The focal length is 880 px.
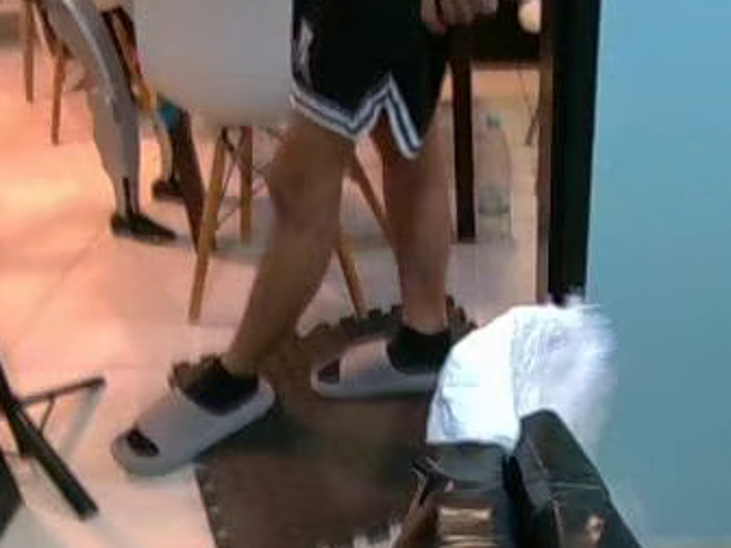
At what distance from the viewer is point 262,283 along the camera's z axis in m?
1.361

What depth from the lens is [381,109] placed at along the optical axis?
113.3 cm

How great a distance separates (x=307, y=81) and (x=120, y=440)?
2.174ft

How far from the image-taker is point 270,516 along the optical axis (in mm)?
1259

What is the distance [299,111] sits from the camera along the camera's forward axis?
119.8 centimetres

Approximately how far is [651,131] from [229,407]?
882 millimetres

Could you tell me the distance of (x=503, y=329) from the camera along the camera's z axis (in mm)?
114

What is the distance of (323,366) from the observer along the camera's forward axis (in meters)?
1.608

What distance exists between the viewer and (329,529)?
122.8 cm

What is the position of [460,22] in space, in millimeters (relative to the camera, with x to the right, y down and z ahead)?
(114, -297, 1074)

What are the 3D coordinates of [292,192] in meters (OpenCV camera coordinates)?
(-0.100, -0.112, 1.262)

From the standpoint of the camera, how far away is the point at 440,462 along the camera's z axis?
0.293 feet

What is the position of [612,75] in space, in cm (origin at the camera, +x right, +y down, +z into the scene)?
(21.9, -17.5, 78.9)

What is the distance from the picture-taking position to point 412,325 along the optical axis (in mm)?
1535

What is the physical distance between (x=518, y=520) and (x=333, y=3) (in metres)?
1.035
